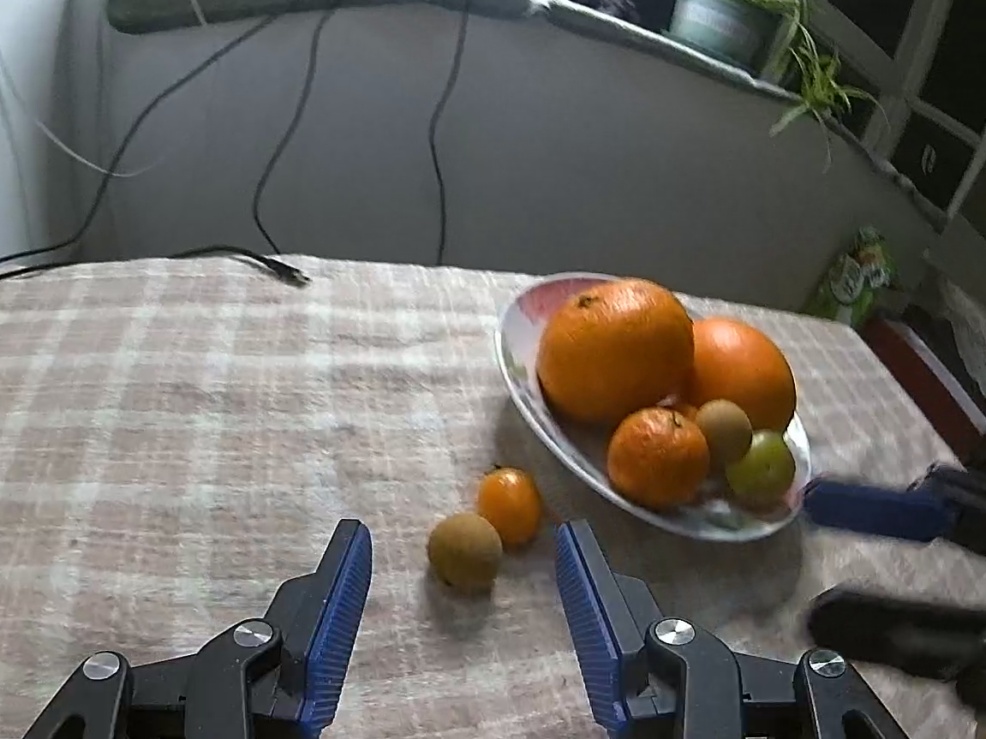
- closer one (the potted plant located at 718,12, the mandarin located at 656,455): mandarin
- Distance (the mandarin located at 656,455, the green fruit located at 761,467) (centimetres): 6
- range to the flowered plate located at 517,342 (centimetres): 25
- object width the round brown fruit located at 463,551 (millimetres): 26
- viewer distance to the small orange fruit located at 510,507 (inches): 8
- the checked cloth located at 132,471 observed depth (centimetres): 18
